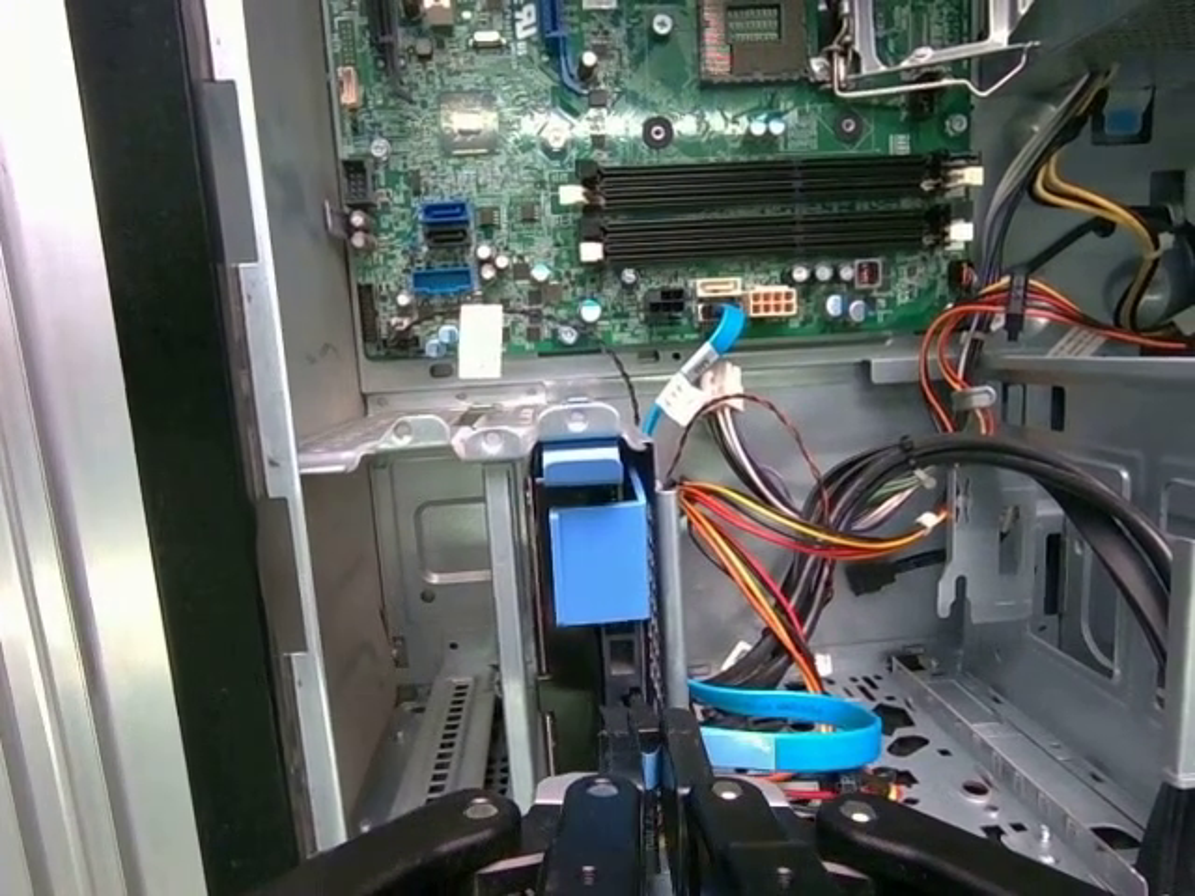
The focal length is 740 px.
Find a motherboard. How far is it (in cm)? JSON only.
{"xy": [607, 168], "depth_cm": 27.8}
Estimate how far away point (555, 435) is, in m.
0.15
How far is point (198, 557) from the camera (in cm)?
13.8
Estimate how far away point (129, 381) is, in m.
0.13
